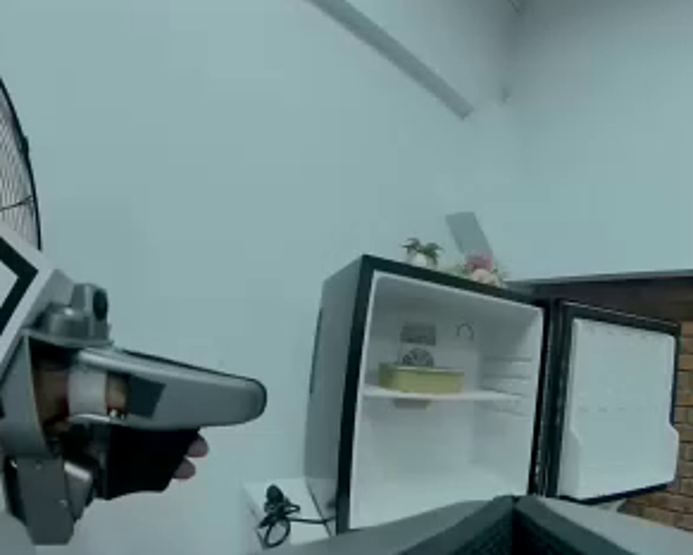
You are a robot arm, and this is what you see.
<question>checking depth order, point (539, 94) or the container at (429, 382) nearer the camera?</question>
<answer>container at (429, 382)</answer>
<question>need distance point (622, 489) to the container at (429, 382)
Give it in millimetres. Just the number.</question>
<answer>487</answer>
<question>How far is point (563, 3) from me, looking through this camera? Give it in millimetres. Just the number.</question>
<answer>1377</answer>
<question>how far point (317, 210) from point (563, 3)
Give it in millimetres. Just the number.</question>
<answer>1612</answer>
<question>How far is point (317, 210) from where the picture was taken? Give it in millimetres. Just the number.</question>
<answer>1088</answer>
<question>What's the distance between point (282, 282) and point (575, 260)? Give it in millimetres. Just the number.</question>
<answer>923</answer>
